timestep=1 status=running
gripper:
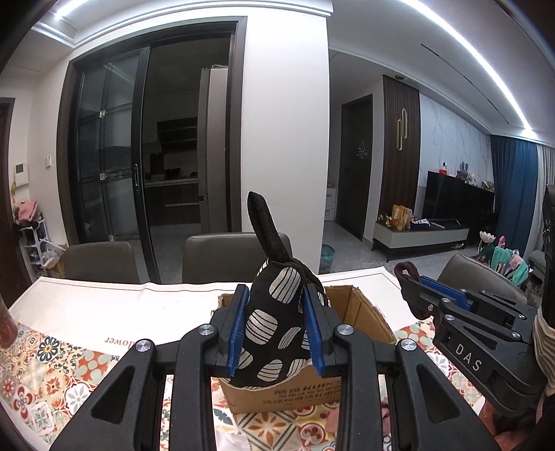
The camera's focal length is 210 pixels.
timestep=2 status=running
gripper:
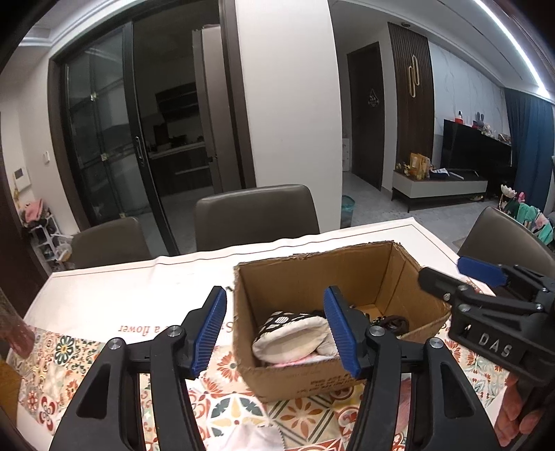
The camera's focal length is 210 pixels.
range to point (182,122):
286 centimetres
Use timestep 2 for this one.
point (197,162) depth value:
299 centimetres
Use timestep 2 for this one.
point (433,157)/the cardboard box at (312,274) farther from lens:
point (433,157)
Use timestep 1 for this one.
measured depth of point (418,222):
228 centimetres
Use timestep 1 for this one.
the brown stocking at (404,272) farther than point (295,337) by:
5 centimetres
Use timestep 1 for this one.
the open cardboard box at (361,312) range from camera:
33 centimetres
